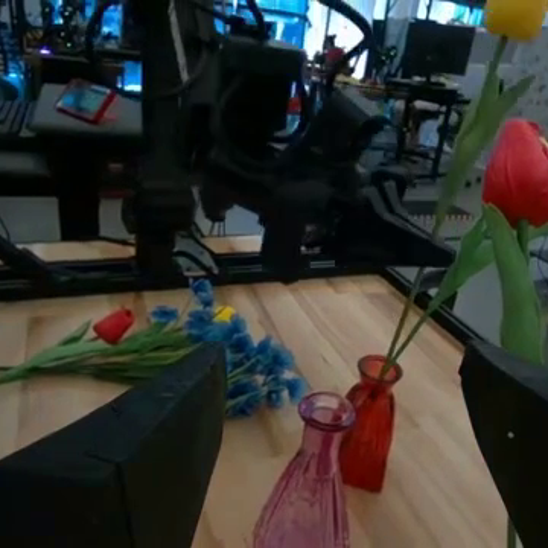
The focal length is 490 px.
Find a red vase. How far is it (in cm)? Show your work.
Location: (364, 451)
Endpoints: (359, 486), (378, 355)
Span in pixels = sqrt((378 - 359)^2 + (486 - 355)^2) = 132 px
True span ≈ 11.5 cm
Distance = focal length * true span / span in pixels = 490 * 11.5 / 132 = 42.7 cm
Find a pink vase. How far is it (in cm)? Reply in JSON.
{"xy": [303, 522], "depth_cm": 31.4}
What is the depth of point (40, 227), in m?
0.963
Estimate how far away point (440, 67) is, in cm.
442.4
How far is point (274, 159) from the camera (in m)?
0.360
